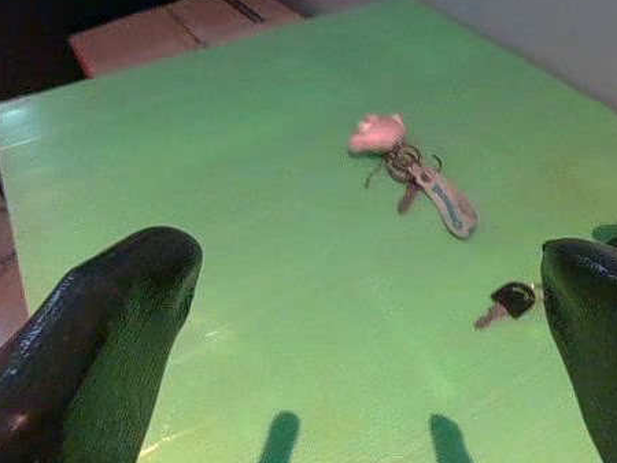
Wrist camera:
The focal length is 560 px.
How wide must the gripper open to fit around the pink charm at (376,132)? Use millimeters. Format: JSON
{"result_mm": 38}

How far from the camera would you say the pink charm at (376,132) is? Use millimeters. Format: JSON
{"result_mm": 414}

